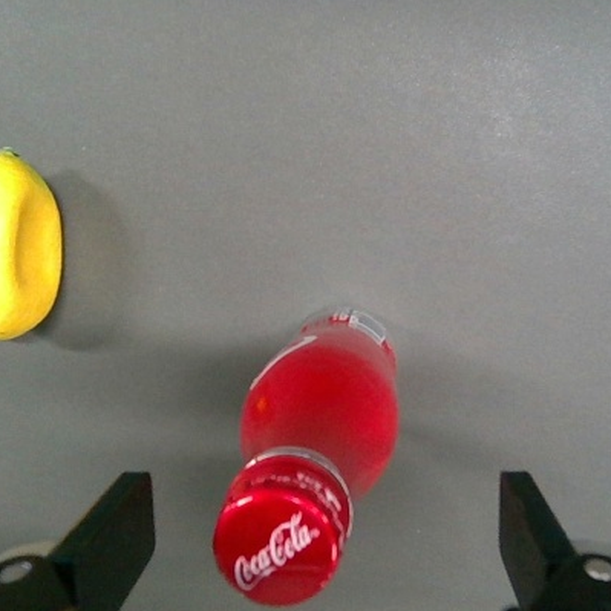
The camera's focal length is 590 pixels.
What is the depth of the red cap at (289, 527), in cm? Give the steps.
True span ≈ 2.4 cm
Opposite edges: (224, 505), (341, 546)
Span in the image = √((341 - 224)² + (546 - 505)²) = 124 px
Depth = focal length · true span / span in the image = 590 · 2.4 / 124 = 11.4 cm
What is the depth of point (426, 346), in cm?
29.4
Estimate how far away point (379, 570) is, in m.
0.304
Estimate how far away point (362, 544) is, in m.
0.303
